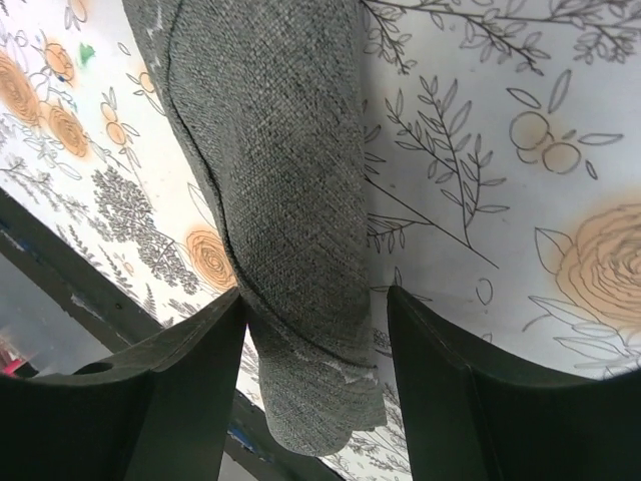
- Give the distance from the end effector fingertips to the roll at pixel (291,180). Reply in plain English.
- roughly 5.5 cm
